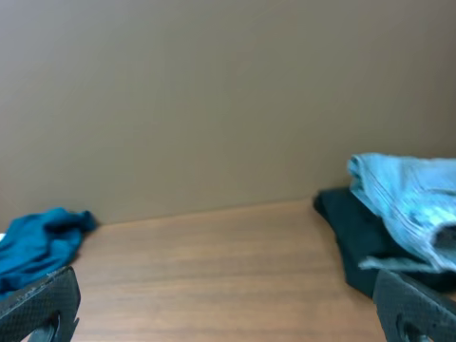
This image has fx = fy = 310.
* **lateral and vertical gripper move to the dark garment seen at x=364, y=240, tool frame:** right by 16.5 cm; down by 17.2 cm
